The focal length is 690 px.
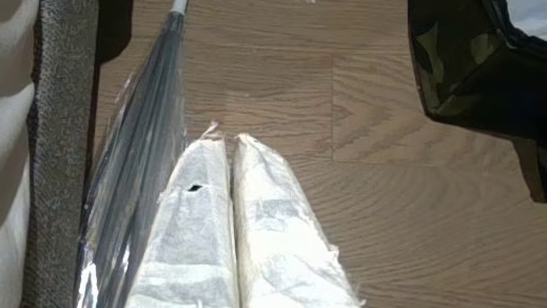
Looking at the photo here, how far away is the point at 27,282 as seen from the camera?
1.287 ft

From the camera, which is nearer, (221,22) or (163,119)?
(163,119)

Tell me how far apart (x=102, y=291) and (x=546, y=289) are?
465 millimetres

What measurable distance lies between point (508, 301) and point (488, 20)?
0.290 meters

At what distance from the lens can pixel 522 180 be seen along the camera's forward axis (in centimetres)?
80.6

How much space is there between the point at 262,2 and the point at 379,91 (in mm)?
174

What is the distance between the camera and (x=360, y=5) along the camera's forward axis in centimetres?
85.6

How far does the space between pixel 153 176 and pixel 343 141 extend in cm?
21.9

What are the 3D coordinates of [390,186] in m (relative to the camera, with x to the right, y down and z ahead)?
(0.123, 0.037, 0.781)

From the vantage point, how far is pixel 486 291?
0.754m

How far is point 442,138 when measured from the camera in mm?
810

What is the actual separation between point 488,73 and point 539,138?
0.486 feet

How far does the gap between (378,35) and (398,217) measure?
22.2 centimetres

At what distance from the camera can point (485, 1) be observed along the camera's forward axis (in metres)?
0.687

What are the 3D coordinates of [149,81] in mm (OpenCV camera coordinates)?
(-143, -80, 765)

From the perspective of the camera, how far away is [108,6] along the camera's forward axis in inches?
31.40

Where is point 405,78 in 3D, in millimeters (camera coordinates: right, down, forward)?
(145, -85, 830)

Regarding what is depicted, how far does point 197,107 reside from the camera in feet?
2.561

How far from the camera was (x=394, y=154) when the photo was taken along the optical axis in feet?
2.607
